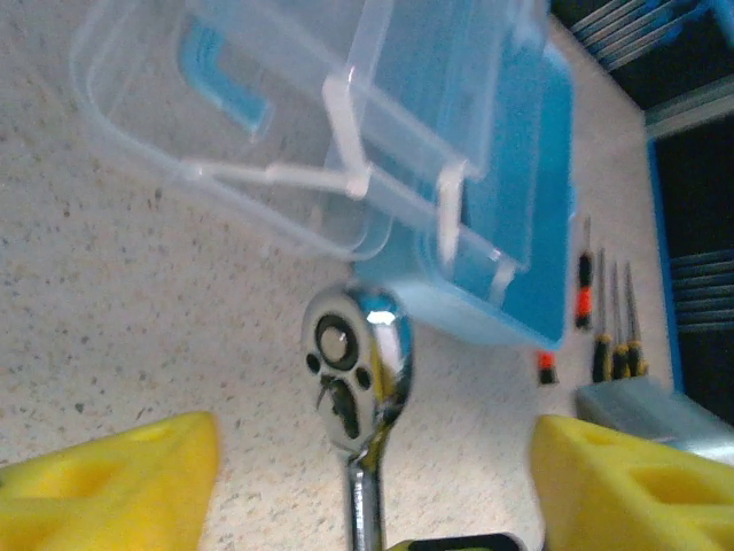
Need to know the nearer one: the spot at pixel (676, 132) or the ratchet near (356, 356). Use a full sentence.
Of the spot at pixel (676, 132) and the ratchet near (356, 356), the shallower in depth is the ratchet near (356, 356).
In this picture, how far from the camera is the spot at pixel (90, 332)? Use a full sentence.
From where the picture was taken, the spot at pixel (90, 332) is about 0.196 m away.
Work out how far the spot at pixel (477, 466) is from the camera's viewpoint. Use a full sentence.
The camera depth at the spot at pixel (477, 466) is 0.343 m.
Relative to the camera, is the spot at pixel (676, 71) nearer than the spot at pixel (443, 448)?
no
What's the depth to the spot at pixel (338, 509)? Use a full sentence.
The z-distance from the camera to the spot at pixel (338, 509) is 0.260 m.
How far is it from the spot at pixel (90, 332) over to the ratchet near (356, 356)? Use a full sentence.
A string stretched from the spot at pixel (90, 332) to the ratchet near (356, 356) would measure 0.157 m.
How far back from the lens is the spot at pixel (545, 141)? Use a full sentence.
The distance from the camera to the spot at pixel (545, 141) is 0.389 m.
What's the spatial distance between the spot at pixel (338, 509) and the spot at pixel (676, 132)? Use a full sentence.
The actual distance between the spot at pixel (338, 509) and the spot at pixel (676, 132) is close to 0.838 m.
